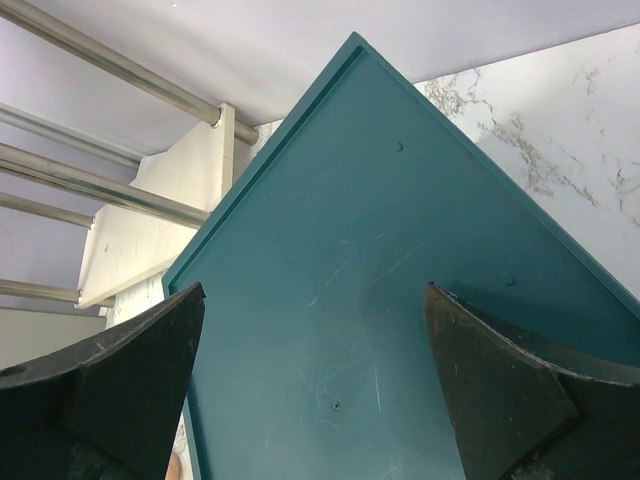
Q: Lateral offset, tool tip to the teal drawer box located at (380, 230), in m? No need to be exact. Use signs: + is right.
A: +0.03
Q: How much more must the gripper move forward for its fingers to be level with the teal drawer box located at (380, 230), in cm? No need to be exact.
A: 4
